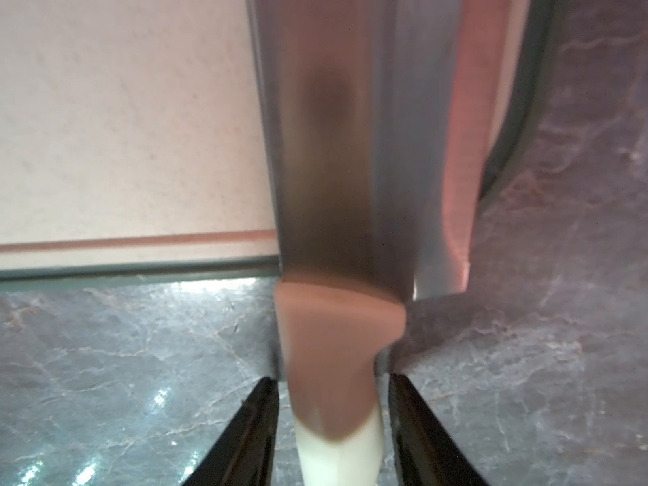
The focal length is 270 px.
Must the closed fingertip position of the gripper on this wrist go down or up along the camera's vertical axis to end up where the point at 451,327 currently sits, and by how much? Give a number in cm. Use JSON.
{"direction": "up", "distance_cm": 2.3}

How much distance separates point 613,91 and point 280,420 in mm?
144

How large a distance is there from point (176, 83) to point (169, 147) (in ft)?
0.04

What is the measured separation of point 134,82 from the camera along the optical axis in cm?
5.8

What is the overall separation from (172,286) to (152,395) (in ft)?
0.17

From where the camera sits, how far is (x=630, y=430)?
0.12 meters

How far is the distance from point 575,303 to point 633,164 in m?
0.04

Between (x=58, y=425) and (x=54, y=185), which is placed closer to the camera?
(x=54, y=185)

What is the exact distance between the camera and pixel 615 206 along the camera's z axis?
7.3cm

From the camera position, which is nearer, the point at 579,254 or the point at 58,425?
the point at 579,254

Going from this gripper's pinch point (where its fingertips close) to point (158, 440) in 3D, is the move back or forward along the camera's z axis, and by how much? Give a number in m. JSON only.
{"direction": "forward", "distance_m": 0.026}

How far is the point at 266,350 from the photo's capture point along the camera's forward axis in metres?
0.10

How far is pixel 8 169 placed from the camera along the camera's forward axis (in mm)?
66

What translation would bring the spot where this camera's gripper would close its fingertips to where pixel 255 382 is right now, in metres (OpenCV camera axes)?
(-0.029, 0.000, 0.009)

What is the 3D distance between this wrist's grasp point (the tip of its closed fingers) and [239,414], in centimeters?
3.3

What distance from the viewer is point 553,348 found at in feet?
0.32

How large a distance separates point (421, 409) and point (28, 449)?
0.557ft

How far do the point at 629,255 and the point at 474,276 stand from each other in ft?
0.15

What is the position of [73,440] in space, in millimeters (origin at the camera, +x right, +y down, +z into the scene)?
(-108, 79, 121)

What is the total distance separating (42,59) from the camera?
0.06 metres

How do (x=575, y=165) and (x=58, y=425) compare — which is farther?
(x=58, y=425)

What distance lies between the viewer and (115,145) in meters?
0.06

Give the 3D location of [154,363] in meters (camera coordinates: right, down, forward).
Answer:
(-0.061, 0.041, 0.101)

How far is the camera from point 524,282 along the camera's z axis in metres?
0.08

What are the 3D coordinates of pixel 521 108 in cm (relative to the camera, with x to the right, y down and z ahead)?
(4.6, -2.9, 6.2)
